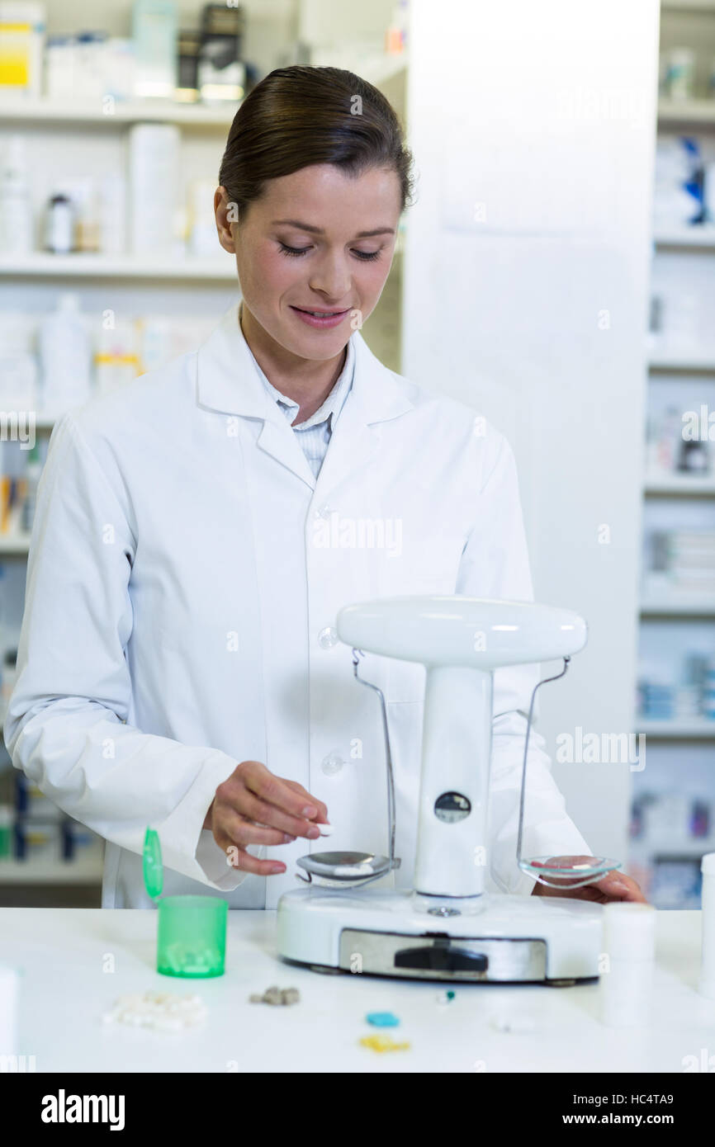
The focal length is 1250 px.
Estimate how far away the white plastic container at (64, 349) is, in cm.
323.8
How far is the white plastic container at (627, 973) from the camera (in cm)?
96.8
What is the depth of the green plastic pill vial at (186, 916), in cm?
104.6
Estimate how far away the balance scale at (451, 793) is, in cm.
105.5
